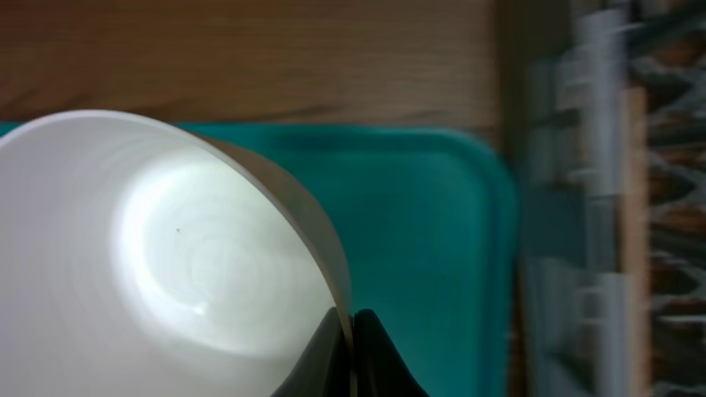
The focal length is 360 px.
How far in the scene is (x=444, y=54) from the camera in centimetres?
22.7

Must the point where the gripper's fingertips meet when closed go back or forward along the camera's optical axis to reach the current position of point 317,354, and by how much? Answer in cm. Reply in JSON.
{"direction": "back", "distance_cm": 2.7}

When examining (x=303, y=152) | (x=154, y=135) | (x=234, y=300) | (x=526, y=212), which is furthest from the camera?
(x=303, y=152)

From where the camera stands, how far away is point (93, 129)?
10.9 centimetres

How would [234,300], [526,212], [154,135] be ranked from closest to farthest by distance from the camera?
1. [154,135]
2. [234,300]
3. [526,212]

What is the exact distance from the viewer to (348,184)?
0.781ft

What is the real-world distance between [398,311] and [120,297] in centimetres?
16.3

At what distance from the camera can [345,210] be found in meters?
0.24

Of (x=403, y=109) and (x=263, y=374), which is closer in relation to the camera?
(x=263, y=374)

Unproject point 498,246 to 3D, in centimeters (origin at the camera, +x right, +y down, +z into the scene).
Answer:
(9.4, 3.1, 22.6)

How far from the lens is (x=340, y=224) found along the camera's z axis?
24.1cm

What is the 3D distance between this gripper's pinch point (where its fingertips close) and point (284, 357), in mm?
55

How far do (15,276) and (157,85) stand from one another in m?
0.18

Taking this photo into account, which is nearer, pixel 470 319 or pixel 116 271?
pixel 116 271

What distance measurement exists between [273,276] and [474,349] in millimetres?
164

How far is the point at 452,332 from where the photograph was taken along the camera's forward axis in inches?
9.23

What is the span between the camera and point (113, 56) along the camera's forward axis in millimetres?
260

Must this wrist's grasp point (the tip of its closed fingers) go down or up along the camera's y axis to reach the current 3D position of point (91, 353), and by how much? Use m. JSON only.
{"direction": "down", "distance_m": 0.021}

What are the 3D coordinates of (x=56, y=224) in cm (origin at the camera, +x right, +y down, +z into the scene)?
(-9.8, 0.9, 11.9)

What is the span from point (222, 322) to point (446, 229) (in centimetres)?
14.7

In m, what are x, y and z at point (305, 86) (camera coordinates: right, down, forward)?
(-0.030, -0.074, 0.241)

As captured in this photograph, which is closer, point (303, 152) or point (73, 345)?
point (73, 345)

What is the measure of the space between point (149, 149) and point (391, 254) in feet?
0.52

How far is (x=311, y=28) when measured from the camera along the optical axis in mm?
238

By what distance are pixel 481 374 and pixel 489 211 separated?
108 millimetres

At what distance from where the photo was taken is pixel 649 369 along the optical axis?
0.688ft

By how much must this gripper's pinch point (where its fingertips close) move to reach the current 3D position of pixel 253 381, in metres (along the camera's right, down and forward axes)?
(-0.037, 0.037, 0.043)
